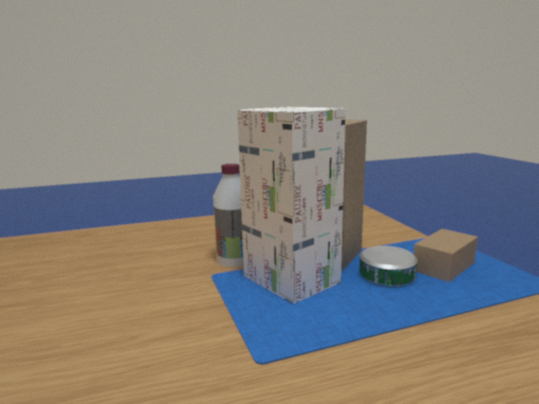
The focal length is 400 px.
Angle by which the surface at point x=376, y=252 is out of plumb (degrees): 90 degrees
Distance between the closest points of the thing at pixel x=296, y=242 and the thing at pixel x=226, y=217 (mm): 39 millimeters
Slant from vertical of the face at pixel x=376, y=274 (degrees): 0 degrees
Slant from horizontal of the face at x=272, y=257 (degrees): 90 degrees
